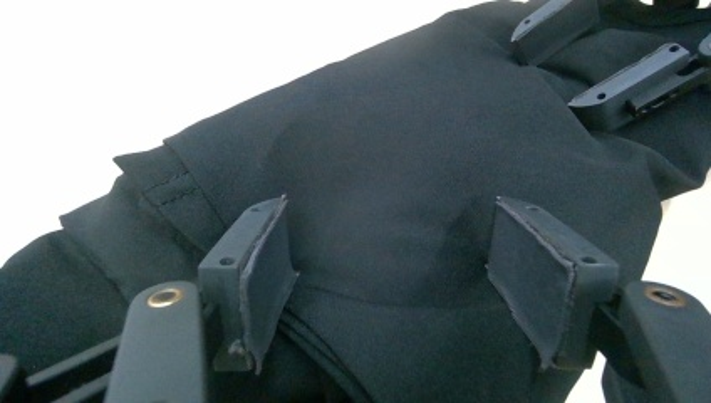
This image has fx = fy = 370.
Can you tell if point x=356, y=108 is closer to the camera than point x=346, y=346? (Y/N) N
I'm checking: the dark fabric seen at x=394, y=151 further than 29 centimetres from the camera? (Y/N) N
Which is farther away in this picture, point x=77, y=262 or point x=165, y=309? Point x=77, y=262
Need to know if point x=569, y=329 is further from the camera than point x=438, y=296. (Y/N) N
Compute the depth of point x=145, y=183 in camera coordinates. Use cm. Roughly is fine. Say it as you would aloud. Twelve centimetres
